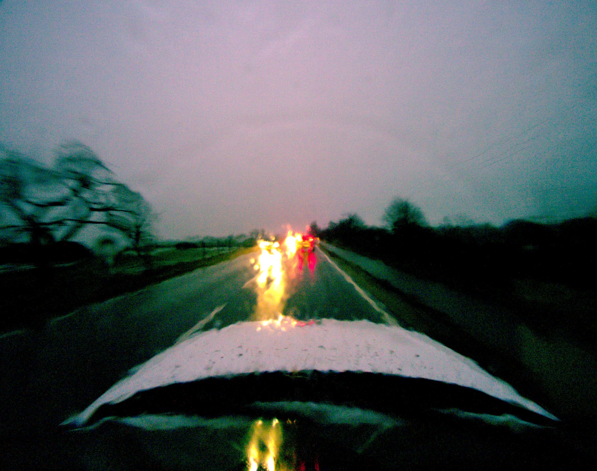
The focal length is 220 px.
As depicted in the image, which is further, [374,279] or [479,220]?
[479,220]

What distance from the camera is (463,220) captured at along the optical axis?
1004cm

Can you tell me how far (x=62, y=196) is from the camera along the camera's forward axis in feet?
46.6

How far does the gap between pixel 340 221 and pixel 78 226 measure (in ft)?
188

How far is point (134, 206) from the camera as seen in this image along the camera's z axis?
42.6ft

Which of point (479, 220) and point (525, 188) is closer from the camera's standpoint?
point (525, 188)

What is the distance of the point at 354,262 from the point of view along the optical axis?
13.2m

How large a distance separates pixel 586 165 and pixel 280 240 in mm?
22359

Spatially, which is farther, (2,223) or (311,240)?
(311,240)

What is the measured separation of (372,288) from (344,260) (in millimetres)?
7526

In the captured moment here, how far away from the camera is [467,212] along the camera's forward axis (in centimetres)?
991

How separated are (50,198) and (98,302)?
1355 cm

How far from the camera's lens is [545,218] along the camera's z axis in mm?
6344

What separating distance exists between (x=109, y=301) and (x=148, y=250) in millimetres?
8460

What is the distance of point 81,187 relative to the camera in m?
13.2

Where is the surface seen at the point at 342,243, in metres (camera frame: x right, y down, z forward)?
(6.38, 1.49, 35.62)

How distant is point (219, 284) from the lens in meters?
7.42

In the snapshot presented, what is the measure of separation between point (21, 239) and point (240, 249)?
70.9ft

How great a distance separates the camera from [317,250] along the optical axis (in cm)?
2125

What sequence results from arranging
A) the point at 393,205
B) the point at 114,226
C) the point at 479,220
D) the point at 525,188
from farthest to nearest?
the point at 393,205 → the point at 114,226 → the point at 479,220 → the point at 525,188

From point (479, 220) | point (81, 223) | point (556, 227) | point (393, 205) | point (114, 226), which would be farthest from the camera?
point (393, 205)

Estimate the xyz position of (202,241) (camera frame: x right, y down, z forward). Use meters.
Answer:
(-9.39, 0.66, 21.01)

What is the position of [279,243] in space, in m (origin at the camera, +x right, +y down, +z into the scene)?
(-2.67, 1.09, 25.78)
